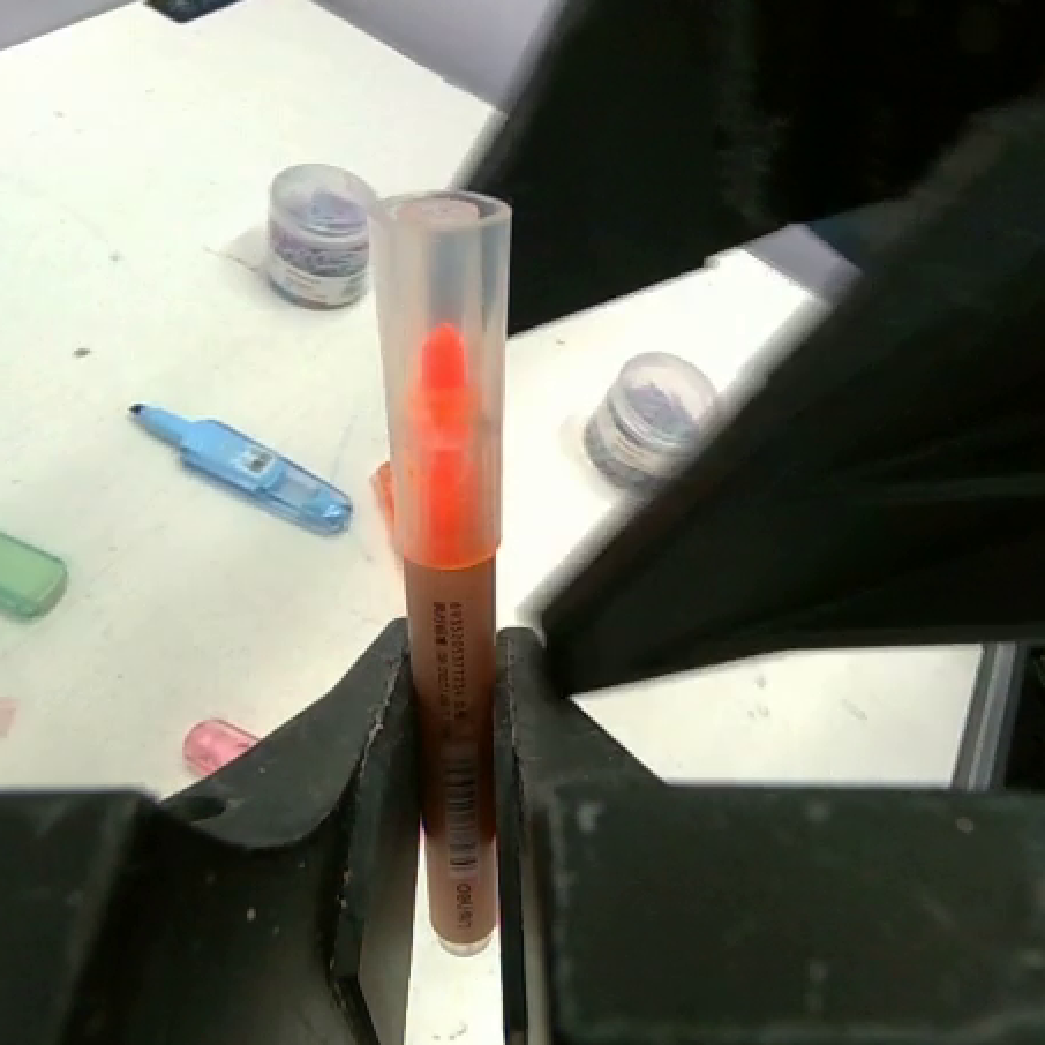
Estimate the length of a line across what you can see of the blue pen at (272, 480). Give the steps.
True size ≈ 11.7 cm
Edges: (135, 405), (347, 522)
Size in the image = √((347 - 135)² + (522 - 405)²) = 242 px
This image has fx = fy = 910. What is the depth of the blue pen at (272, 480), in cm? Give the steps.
Distance = focal length × true size / size in the image = 910 × 11.7 / 242 = 44.0 cm
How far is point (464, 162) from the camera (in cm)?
63.1
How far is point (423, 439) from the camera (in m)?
0.09
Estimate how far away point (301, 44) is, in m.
0.66
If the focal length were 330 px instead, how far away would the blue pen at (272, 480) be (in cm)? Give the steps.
Distance = focal length × true size / size in the image = 330 × 11.7 / 242 = 16.0 cm
